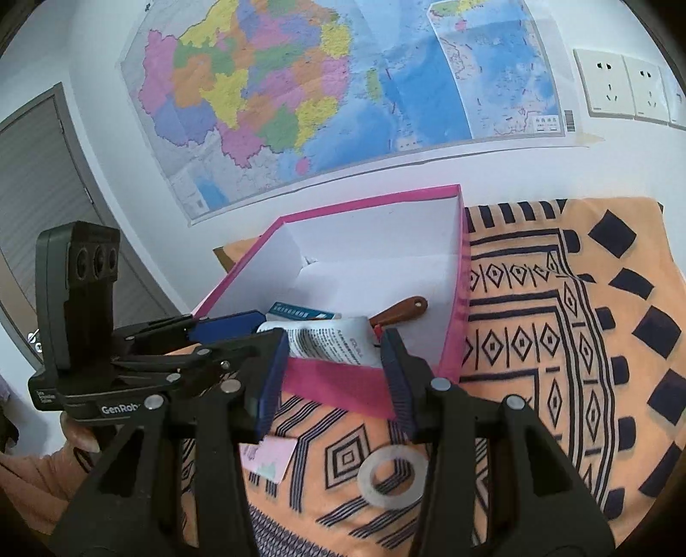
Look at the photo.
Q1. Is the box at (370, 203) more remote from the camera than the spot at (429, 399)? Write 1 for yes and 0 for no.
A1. 1

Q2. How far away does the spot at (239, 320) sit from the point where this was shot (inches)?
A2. 7.3 inches.

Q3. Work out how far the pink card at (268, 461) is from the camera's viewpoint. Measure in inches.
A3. 7.9 inches.

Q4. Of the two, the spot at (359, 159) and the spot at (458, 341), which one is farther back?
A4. The spot at (359, 159).

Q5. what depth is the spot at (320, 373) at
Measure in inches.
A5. 7.1 inches.

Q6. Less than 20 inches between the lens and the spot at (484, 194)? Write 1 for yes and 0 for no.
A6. 1

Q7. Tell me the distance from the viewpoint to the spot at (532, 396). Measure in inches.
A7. 6.2 inches.

